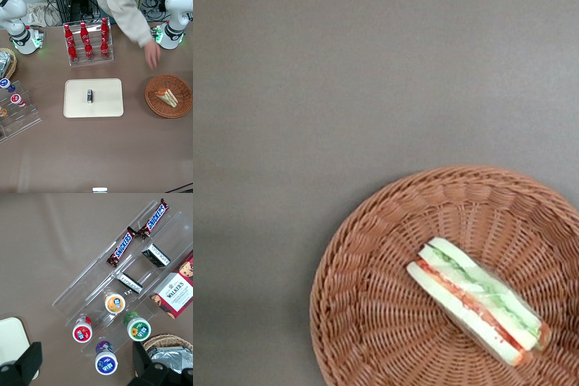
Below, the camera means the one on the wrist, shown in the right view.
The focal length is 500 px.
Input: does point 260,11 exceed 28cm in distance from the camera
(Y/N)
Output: Y
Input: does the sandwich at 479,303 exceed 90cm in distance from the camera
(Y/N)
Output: N
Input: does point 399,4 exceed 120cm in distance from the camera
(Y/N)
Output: N
